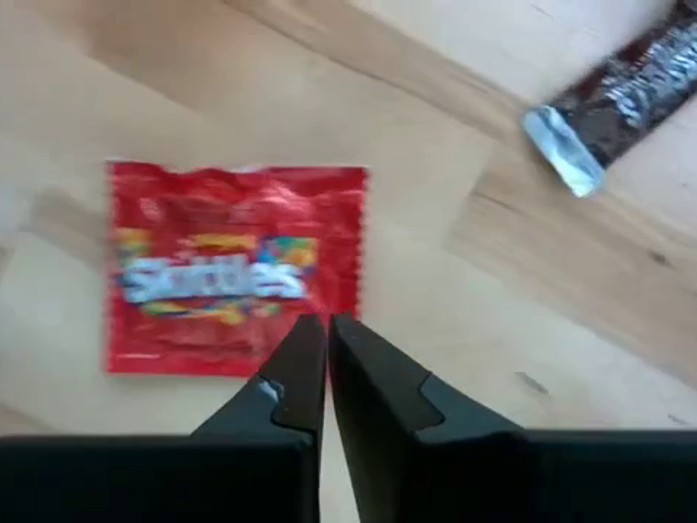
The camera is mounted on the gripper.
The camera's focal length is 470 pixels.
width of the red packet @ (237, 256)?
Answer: 8.5 cm
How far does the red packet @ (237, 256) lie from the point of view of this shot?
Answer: 15.7 cm
